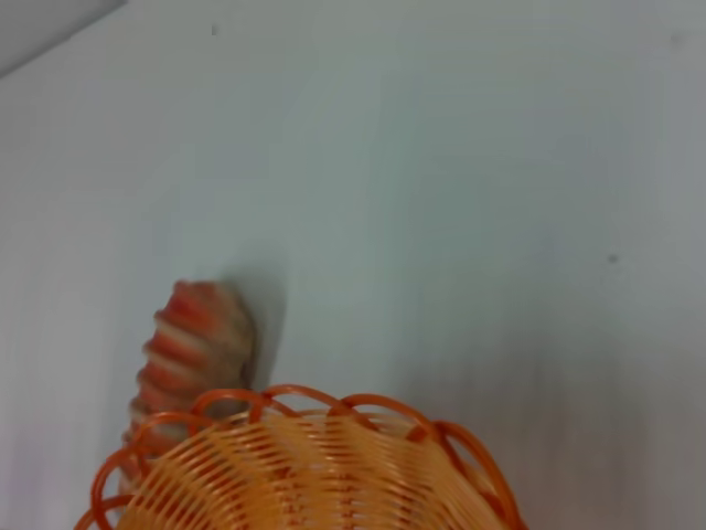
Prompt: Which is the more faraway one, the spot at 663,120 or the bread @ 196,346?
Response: It would be the bread @ 196,346.

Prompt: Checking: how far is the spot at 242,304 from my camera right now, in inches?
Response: About 14.5 inches from the camera.

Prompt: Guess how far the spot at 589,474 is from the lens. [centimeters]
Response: It's 23.2 centimeters away.

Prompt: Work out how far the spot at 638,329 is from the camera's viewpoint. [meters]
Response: Estimated at 0.229 meters.

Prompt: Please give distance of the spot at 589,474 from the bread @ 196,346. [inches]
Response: Estimated: 7.4 inches.

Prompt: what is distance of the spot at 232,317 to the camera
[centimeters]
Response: Roughly 33.5 centimeters from the viewpoint.

